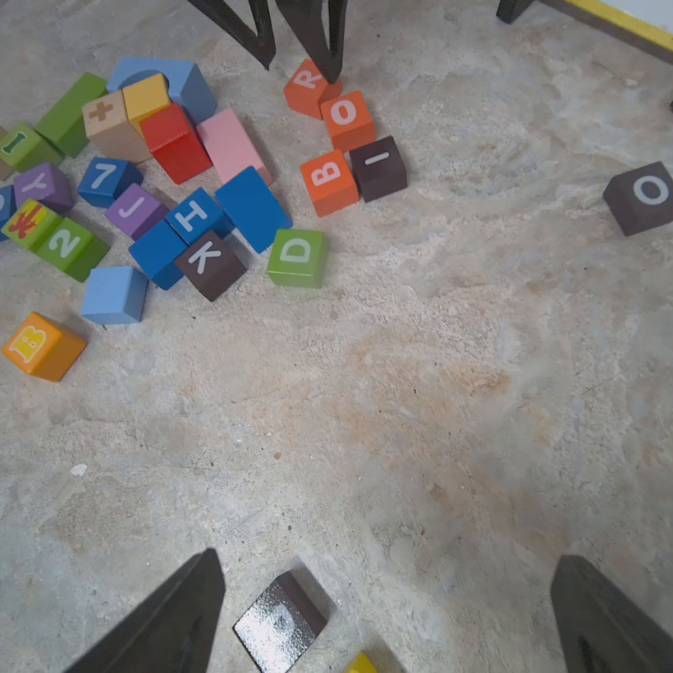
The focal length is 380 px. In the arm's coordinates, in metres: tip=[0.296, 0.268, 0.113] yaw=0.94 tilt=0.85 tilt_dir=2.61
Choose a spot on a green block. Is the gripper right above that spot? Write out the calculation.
Green block: at (298, 253)
Going straight down, the gripper lands at: (409, 545)
Offset right in the picture: about -0.065 m
Offset up in the picture: about 0.150 m
Picture right, in the arm's axes = (cos(yaw), sin(yaw)) = (cos(0.94), sin(0.94)) = (0.590, 0.808)
Picture up, in the arm's axes = (-sin(yaw), cos(yaw)) = (-0.808, 0.590)
Move = offset right * picture right + offset up * picture up = -0.065 * (0.590, 0.808) + 0.150 * (-0.808, 0.590) = (-0.160, 0.036) m
New position = tip + move = (0.296, 0.268) + (-0.160, 0.036) = (0.136, 0.304) m
Distance to move = sqrt((-0.160)^2 + 0.036^2) = 0.164 m
Lined up (within 0.02 m)? 0.164 >= 0.02, so no
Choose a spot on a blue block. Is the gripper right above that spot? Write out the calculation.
Blue block: at (250, 204)
Going straight down, the gripper lands at: (409, 545)
Offset right in the picture: about -0.098 m
Offset up in the picture: about 0.181 m
Picture right, in the arm's axes = (cos(yaw), sin(yaw)) = (cos(0.94), sin(0.94)) = (0.590, 0.808)
Picture up, in the arm's axes = (-sin(yaw), cos(yaw)) = (-0.808, 0.590)
Move = offset right * picture right + offset up * picture up = -0.098 * (0.590, 0.808) + 0.181 * (-0.808, 0.590) = (-0.204, 0.028) m
New position = tip + move = (0.296, 0.268) + (-0.204, 0.028) = (0.092, 0.296) m
Distance to move = sqrt((-0.204)^2 + 0.028^2) = 0.206 m
Lined up (within 0.02 m)? 0.206 >= 0.02, so no
